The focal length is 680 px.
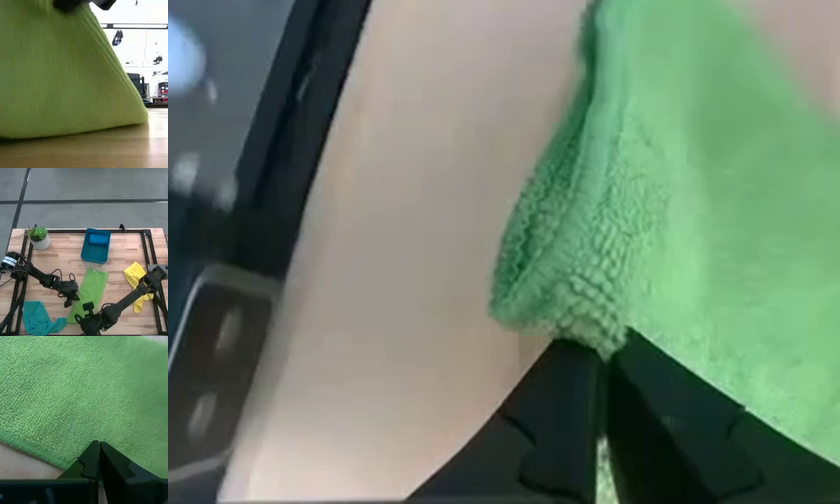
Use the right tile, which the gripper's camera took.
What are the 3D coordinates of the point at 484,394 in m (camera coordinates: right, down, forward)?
(-0.005, 0.038, 0.185)

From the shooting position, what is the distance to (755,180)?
0.192m

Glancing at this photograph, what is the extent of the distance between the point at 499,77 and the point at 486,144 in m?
0.020

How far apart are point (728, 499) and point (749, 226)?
144mm

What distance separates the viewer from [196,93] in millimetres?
192

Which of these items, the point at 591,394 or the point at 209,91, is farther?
the point at 209,91

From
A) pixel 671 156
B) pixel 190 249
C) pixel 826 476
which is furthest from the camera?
pixel 671 156

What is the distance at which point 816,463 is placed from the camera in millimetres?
63

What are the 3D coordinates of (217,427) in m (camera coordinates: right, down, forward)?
(-0.063, 0.039, 0.156)

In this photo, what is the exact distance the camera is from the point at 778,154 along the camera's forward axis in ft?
0.637

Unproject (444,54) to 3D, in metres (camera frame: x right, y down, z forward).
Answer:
(-0.017, -0.057, 0.197)

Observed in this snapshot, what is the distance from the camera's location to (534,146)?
19.4 centimetres

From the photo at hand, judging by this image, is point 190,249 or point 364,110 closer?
point 190,249

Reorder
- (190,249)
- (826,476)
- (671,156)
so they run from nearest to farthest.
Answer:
1. (826,476)
2. (190,249)
3. (671,156)

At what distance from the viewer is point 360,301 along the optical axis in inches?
7.35

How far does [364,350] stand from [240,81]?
0.268ft

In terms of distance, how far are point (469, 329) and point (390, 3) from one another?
96 millimetres

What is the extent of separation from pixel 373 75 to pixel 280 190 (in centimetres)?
4.1

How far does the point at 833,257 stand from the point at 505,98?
0.105 metres

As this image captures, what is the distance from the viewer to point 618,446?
9.4 cm

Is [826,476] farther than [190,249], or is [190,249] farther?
[190,249]

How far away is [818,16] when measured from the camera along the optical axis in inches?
8.00

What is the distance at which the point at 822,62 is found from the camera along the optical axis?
201 millimetres
